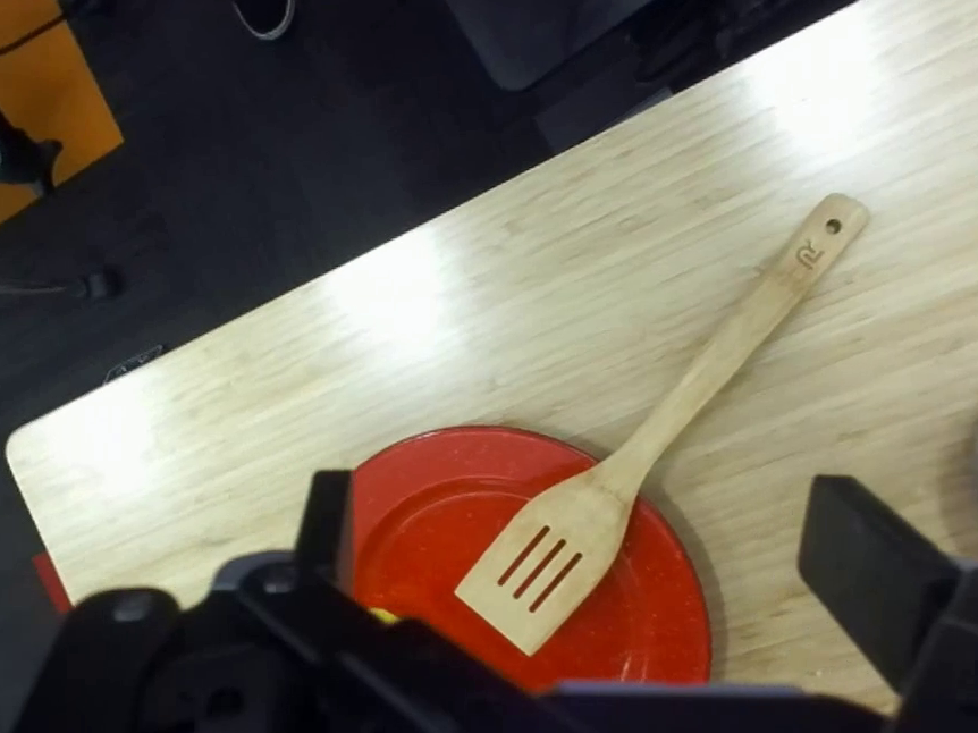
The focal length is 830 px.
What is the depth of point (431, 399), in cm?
51.4
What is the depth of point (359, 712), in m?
0.09
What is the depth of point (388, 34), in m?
1.35
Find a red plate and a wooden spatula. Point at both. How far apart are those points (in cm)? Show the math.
Red plate: at (447, 483), depth ≈ 50.6 cm
Wooden spatula: at (538, 571), depth ≈ 47.8 cm
Difference across the image ≈ 7.0 cm
Depth difference = 50.6 - 47.8 = 2.8 cm
Distance = sqrt(difference across the image^2 + depth difference^2) = sqrt(7.0^2 + 2.8^2) = 7.5 cm
